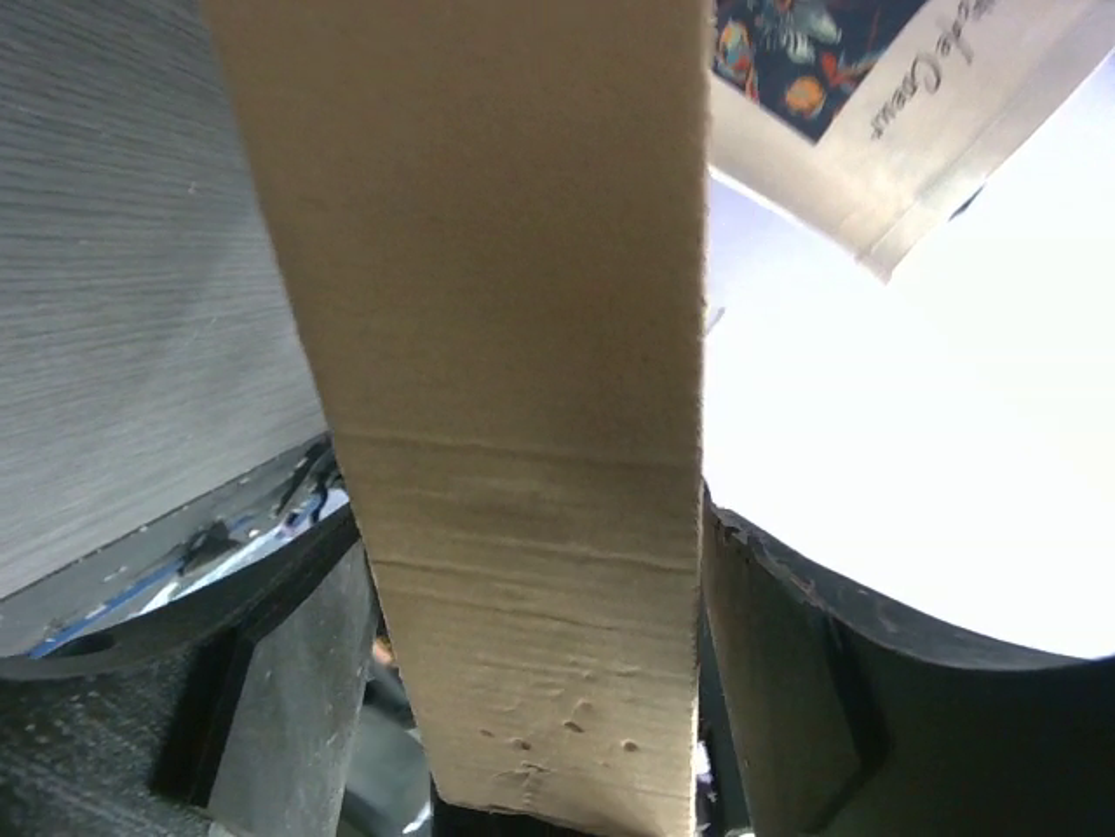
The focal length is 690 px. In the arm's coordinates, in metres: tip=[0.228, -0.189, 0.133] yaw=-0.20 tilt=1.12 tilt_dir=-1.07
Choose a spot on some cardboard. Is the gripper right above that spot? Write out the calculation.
Cardboard: at (478, 170)
Going straight down, the gripper lands at: (82, 167)
Error right in the image ~ 0.036 m
Error up in the image ~ 0.075 m
Image right, in the arm's axes = (cos(yaw), sin(yaw)) = (cos(-0.20), sin(-0.20)) = (0.980, -0.199)
Image up, in the arm's axes = (-sin(yaw), cos(yaw)) = (0.199, 0.980)
Move = error right * image right + error up * image up = 0.036 * (0.980, -0.199) + 0.075 * (0.199, 0.980) = (0.050, 0.066) m
Target = tip + move = (0.228, -0.189) + (0.050, 0.066) = (0.278, -0.123) m
Length of the move = sqrt(0.050**2 + 0.066**2) = 0.083 m
Lined up (within 0.02 m)? 0.083 >= 0.02, so no
